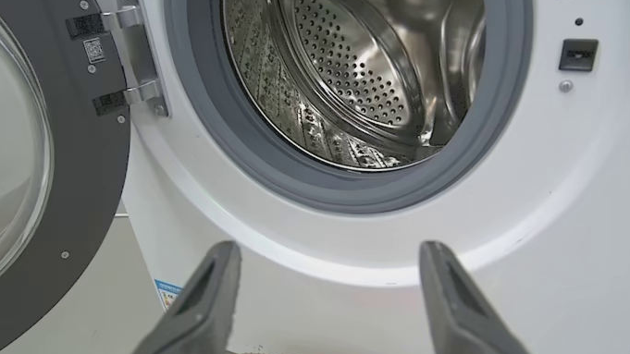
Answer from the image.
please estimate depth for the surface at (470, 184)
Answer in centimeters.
41.2
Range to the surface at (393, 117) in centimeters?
81.5
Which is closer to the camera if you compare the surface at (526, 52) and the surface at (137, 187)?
surface at (526, 52)
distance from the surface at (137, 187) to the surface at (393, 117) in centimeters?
44.1
